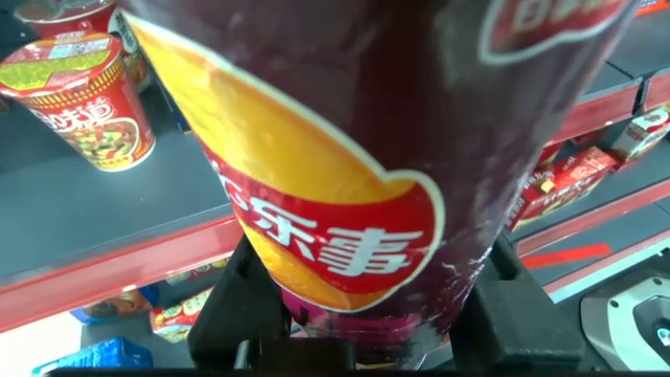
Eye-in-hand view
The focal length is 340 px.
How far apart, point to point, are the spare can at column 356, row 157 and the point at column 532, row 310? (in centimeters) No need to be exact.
6
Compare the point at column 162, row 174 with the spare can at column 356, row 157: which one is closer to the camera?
spare can at column 356, row 157
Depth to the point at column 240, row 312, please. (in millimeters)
75
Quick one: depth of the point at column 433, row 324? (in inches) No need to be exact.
3
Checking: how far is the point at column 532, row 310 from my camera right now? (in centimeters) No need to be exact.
7
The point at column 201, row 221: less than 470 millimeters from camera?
yes
